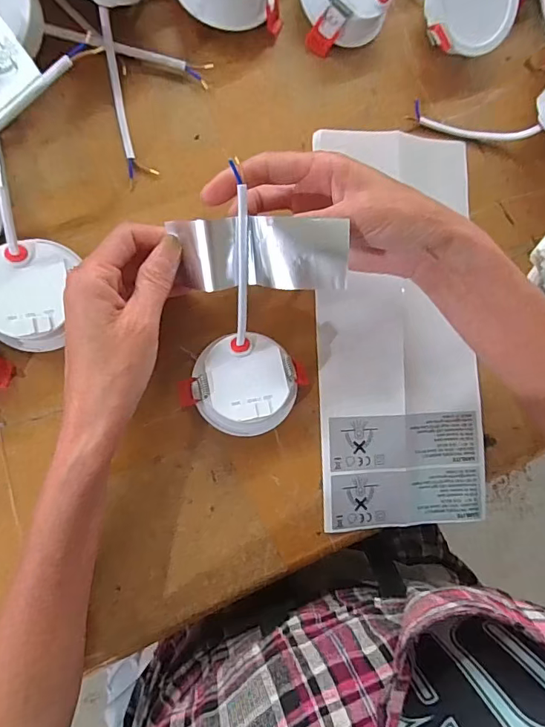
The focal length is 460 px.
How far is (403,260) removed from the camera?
0.295m

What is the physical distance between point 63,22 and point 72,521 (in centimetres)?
32.5

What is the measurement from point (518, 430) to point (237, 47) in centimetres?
36.3

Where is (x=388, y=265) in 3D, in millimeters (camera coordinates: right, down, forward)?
(76, -64, 303)

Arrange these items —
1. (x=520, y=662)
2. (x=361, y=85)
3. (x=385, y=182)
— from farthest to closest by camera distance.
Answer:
(x=361, y=85) → (x=385, y=182) → (x=520, y=662)

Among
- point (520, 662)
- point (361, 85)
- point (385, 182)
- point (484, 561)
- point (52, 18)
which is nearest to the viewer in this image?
point (520, 662)

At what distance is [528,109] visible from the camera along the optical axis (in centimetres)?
37.7

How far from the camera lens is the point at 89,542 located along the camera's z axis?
267 millimetres

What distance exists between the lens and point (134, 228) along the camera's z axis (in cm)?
26.5

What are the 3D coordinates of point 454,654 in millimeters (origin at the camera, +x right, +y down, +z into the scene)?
(89, 143, 222)

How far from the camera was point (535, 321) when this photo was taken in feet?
0.936

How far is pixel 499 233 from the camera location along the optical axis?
374 millimetres

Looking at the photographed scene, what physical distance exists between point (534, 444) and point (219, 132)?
341mm

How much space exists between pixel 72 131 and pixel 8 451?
0.734 ft

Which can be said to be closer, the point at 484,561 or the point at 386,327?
the point at 386,327

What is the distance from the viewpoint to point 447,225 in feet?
0.898

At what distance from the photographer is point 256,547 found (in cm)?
32.6

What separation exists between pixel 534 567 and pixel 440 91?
1.261 metres

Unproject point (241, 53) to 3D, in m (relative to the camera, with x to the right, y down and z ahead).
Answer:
(-0.023, -0.226, 0.340)

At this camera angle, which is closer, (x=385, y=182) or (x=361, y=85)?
(x=385, y=182)

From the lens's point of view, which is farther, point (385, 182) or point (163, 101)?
point (163, 101)

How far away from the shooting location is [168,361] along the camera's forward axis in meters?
0.322

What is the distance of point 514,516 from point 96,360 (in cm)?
134.9
